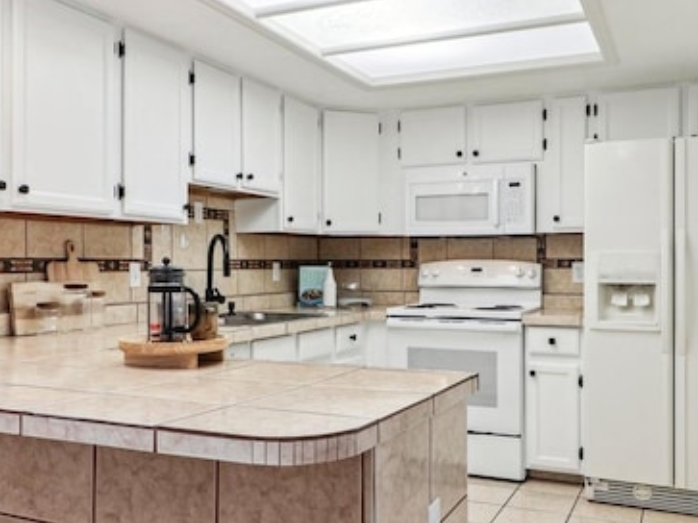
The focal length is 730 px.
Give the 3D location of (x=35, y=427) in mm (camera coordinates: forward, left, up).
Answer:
(1281, 553, -293)

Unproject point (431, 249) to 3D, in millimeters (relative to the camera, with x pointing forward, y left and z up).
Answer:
(4813, -537, 82)

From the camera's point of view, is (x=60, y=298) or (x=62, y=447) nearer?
(x=62, y=447)

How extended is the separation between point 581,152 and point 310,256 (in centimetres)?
190

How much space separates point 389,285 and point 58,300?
99.7 inches

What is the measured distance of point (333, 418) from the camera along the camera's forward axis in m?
1.24

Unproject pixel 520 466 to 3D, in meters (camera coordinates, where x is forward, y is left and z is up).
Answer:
(3.96, -0.91, -1.09)

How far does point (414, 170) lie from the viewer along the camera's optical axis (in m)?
4.54

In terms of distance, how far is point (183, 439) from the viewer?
3.81ft

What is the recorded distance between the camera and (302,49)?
3.21 meters

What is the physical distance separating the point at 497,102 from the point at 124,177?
7.77 ft

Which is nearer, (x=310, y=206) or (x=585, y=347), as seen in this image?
(x=585, y=347)

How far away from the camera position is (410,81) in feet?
12.6

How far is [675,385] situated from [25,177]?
2.96m

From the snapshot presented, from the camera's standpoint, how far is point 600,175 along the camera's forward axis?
364 centimetres

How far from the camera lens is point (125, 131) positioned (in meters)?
2.88

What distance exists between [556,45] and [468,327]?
5.08ft

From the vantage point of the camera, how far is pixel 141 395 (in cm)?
148

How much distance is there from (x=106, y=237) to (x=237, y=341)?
29.2 inches

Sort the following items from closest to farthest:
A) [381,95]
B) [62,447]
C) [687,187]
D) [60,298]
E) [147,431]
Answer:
[147,431], [62,447], [60,298], [687,187], [381,95]

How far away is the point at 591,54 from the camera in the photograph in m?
3.43

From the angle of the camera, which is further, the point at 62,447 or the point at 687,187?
the point at 687,187

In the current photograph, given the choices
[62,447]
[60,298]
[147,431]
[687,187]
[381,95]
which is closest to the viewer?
[147,431]
